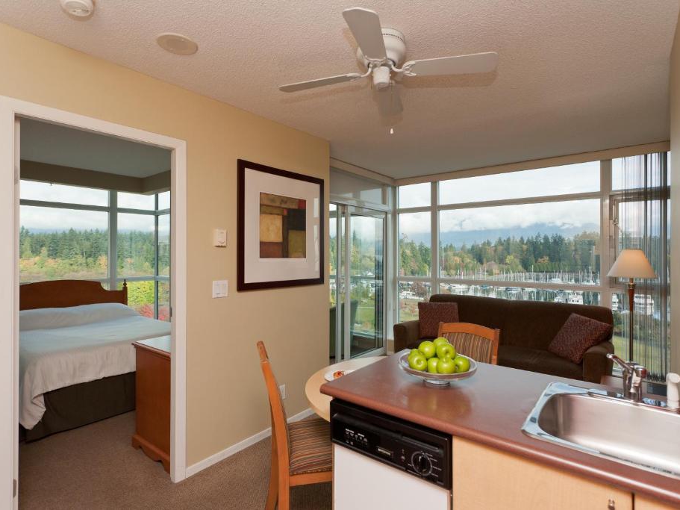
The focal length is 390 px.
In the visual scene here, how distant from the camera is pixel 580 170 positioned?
4.17 m

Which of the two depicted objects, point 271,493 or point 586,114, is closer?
point 271,493

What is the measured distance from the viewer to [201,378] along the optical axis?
8.60 feet

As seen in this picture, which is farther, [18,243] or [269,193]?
[269,193]

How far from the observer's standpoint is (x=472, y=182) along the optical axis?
4907 millimetres

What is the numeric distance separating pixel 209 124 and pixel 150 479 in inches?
93.0

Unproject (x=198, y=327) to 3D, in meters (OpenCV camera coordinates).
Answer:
(-0.95, 0.48, 2.59)

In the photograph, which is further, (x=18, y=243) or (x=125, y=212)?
(x=125, y=212)

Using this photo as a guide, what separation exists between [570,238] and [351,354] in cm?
284

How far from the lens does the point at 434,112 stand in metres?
2.90

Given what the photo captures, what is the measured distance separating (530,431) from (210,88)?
2.53m

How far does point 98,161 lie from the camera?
4699 mm

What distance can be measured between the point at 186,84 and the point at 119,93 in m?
0.40

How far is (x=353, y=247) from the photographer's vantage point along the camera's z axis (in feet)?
15.8

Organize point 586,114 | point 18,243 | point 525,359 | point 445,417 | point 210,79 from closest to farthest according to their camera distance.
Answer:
point 445,417, point 18,243, point 210,79, point 586,114, point 525,359

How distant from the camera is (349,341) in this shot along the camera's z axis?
15.7 ft

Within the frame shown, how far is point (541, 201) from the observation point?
439cm

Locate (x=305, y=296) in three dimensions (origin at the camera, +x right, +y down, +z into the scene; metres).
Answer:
(-0.30, 0.37, 3.44)

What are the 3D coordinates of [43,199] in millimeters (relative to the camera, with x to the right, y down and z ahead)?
(-3636, -677, 4776)

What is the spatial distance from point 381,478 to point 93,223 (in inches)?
208

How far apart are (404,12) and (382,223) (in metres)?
3.81

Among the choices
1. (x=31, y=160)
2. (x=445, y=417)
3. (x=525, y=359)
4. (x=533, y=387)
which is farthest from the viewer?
(x=31, y=160)

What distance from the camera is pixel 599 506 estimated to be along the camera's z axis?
997 mm
